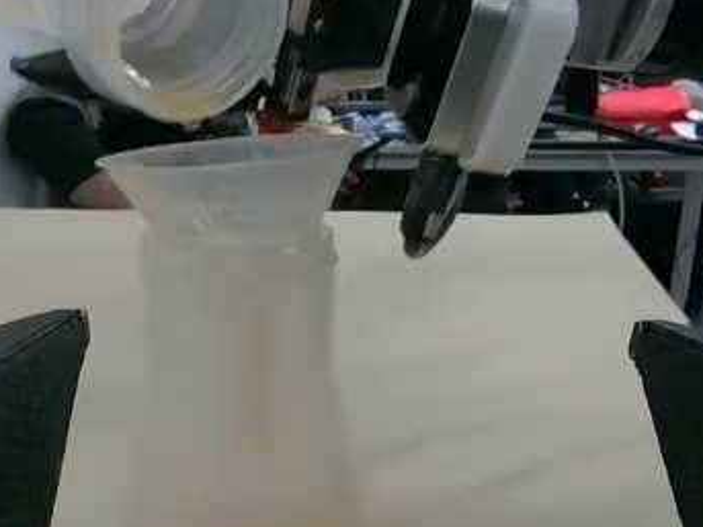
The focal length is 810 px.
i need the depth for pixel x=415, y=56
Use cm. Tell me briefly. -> The distance from the camera to pixel x=415, y=56 is 21.6 cm.
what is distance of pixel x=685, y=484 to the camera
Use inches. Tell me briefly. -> The camera is separated from pixel x=685, y=484 by 3.5 in.
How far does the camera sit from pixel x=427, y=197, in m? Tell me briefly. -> From where the picture was taken, pixel x=427, y=197 is about 0.232 m away.
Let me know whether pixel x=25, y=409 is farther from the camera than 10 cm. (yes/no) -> No
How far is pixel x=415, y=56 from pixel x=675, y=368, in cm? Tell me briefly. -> Measured in 3D, the distance from pixel x=415, y=56 to pixel x=675, y=368 is 14.1 cm.
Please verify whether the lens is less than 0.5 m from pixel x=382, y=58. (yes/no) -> Yes
